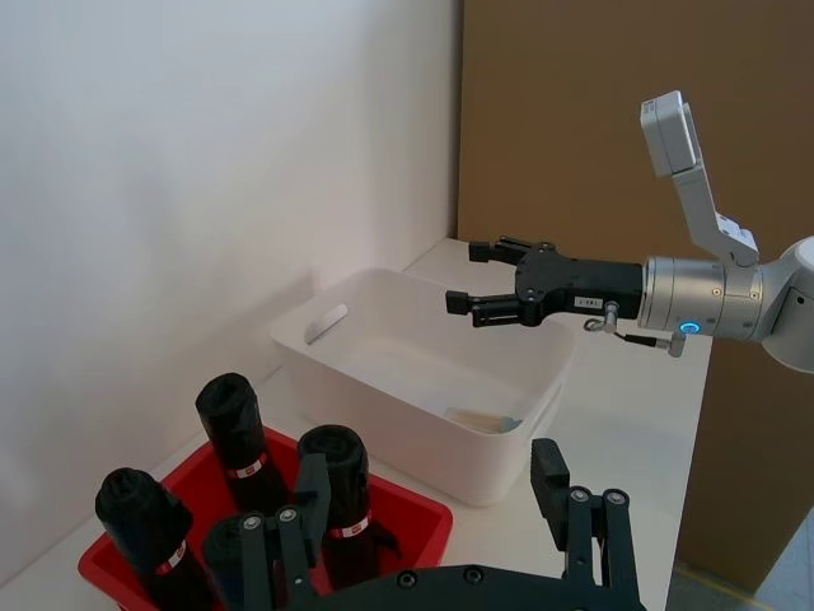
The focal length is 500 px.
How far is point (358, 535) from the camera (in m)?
0.37
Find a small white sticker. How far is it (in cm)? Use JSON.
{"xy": [580, 302], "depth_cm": 38.6}
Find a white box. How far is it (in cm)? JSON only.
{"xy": [400, 362], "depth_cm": 67.4}
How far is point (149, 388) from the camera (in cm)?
50.9
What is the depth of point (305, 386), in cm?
54.6
